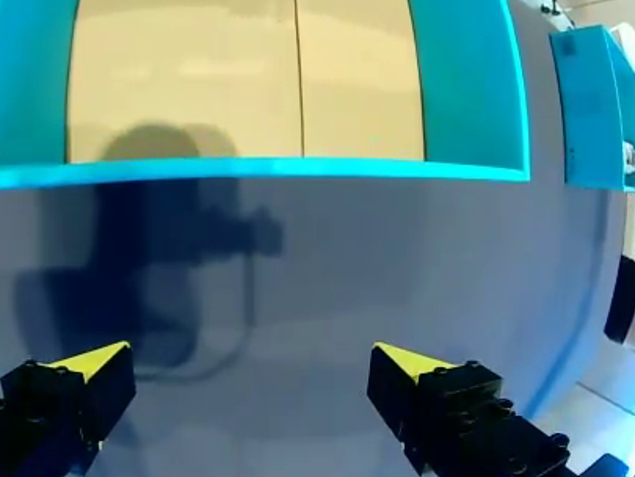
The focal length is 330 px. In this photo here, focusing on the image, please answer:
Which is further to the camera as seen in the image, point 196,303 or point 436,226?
point 436,226

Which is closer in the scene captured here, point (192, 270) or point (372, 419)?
point (192, 270)

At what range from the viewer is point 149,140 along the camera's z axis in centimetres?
24.3

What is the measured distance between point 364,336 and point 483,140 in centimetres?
24.2

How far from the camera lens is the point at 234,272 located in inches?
11.66

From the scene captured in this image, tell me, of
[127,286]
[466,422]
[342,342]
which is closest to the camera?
[466,422]

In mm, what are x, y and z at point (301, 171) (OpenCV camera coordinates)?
(-7, -31, 155)

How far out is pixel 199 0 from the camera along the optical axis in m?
0.232

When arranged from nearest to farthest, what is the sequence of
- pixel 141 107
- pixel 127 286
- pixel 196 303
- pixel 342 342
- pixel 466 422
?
1. pixel 466 422
2. pixel 141 107
3. pixel 127 286
4. pixel 196 303
5. pixel 342 342

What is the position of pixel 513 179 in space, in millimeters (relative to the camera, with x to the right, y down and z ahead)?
(154, -42, 222)

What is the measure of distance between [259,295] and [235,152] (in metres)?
0.135

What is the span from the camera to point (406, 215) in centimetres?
36.0

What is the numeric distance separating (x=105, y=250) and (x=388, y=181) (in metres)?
0.285

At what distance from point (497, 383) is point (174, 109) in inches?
11.13

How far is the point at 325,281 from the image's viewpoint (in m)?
0.334

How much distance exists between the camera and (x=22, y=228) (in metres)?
0.210

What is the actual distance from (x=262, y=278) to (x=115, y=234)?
0.142 metres

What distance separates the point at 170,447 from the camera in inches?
12.06

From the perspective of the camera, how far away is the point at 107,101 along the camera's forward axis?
22.1 cm

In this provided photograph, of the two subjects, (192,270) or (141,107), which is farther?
(192,270)

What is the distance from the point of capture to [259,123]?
27.6 cm

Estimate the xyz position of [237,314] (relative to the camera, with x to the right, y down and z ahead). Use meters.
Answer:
(-0.075, 0.074, 0.305)

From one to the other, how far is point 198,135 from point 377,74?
19.2cm
